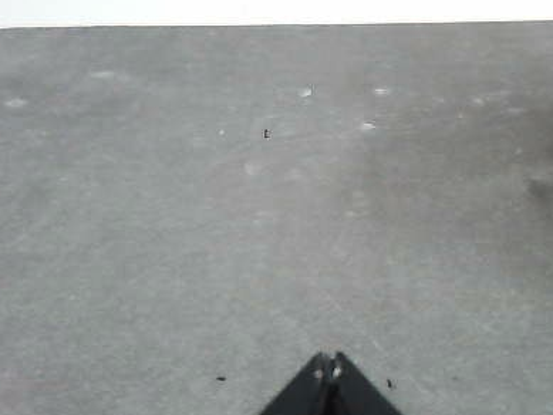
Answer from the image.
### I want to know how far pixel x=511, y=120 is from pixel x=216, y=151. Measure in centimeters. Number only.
22.2

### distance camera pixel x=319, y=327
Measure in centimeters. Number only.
29.9

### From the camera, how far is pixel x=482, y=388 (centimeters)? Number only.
26.0

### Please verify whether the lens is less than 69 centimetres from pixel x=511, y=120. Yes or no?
yes

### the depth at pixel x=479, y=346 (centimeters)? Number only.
28.2

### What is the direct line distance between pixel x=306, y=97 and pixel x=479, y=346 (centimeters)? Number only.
30.6

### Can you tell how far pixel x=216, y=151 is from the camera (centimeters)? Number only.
46.2

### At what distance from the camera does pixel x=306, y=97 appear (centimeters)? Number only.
53.9

